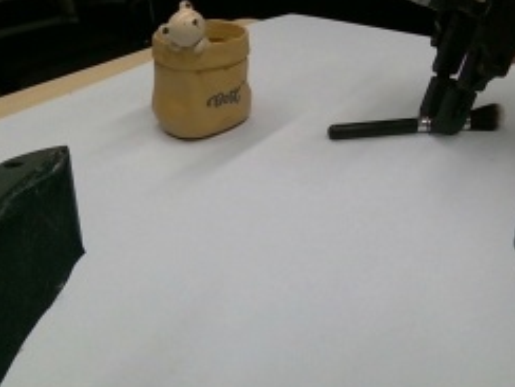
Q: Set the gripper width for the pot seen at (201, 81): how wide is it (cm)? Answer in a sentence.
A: The estimated width of the pot seen at (201, 81) is 7.4cm.
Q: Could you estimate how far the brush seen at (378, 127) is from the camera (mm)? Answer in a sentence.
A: The brush seen at (378, 127) has a depth from the camera of 376mm.
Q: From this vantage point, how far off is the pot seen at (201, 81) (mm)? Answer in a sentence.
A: The z-distance from the camera to the pot seen at (201, 81) is 352mm.
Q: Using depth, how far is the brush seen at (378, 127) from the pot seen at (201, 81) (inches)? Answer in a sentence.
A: A straight line from the brush seen at (378, 127) to the pot seen at (201, 81) would be 5.8in long.
